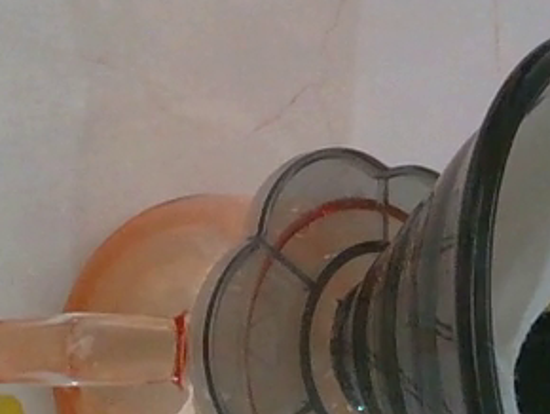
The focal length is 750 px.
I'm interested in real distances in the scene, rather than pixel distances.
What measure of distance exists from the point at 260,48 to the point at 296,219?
13.9 cm

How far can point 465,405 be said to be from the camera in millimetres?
91

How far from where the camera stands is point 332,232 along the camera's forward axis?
17.2cm

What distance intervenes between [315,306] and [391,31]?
20.5 centimetres

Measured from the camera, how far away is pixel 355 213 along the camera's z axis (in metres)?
0.18

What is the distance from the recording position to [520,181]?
0.10 metres

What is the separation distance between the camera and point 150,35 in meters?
0.26

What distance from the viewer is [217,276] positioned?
0.16 m

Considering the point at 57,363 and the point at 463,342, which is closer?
the point at 463,342

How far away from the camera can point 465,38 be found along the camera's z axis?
365mm

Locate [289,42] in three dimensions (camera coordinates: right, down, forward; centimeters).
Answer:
(0.6, -6.6, 29.8)

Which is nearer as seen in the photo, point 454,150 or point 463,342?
point 463,342

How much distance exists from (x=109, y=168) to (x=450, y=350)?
0.558ft

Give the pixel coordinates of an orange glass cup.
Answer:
[124, 327]

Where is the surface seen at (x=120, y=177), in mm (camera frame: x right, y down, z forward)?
(-50, -10, 247)

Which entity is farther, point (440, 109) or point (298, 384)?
point (440, 109)

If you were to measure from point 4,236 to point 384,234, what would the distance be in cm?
11.3

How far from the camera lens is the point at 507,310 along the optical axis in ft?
0.30

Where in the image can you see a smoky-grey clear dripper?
(465, 251)
